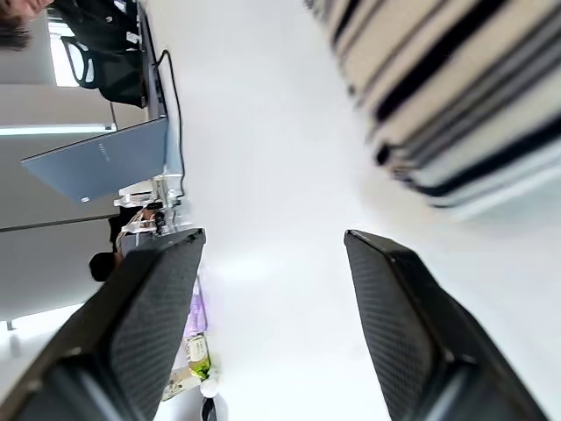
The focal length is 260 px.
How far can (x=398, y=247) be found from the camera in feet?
0.244

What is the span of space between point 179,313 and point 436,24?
114mm

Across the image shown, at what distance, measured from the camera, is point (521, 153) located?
6.6 centimetres

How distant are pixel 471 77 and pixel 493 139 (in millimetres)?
18

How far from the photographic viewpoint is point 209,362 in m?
0.621

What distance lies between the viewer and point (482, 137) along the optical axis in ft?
0.236

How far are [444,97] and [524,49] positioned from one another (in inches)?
0.78

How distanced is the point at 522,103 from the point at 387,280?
0.054 meters

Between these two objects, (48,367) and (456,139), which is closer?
(48,367)

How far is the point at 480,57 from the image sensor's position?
0.069 metres

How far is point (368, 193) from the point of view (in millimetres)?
115

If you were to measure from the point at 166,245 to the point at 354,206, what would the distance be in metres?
0.085

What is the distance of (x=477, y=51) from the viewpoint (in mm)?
69

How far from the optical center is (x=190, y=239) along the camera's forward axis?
93 millimetres

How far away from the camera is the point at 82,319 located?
0.181ft

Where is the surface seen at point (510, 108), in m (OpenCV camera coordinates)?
(0.057, -0.029, 0.066)

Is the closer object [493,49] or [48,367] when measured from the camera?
[48,367]

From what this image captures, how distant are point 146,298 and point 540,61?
0.105 metres

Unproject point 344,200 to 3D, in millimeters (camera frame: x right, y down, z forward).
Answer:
(31, -12, 132)

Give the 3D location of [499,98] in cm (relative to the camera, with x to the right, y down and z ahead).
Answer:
(5.5, -3.2, 6.7)

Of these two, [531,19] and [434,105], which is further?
[434,105]
